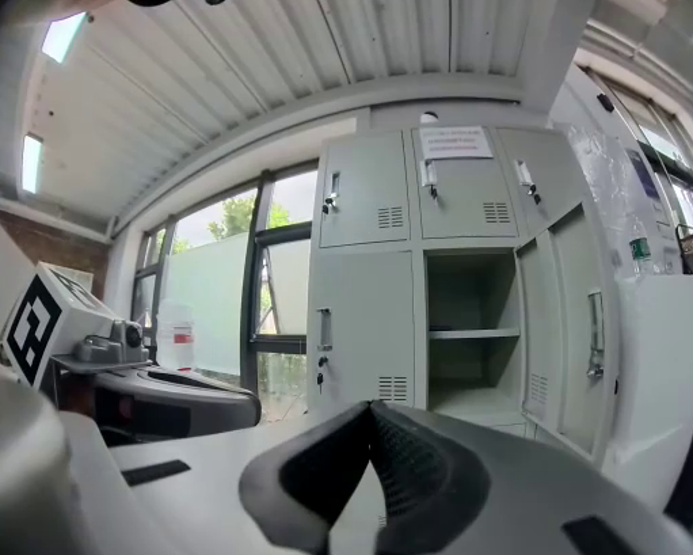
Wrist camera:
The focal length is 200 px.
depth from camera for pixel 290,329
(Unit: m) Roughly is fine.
1.5 meters
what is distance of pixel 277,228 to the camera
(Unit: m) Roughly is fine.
1.6 meters
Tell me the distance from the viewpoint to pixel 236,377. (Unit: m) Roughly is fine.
1.5 meters
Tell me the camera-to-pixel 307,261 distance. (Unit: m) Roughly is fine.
1.5 meters
